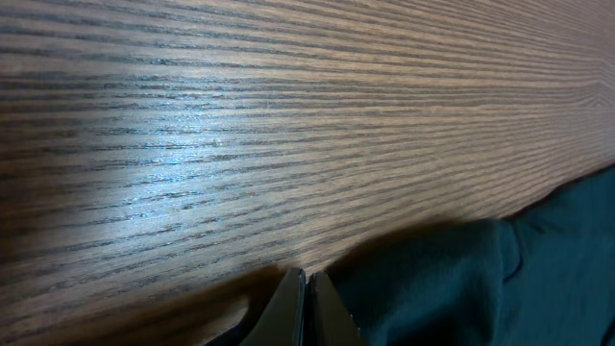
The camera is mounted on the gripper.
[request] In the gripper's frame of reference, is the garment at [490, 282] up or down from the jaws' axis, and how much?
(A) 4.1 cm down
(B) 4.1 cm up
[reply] (A) 4.1 cm down
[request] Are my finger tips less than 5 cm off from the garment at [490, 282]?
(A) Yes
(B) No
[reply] (B) No
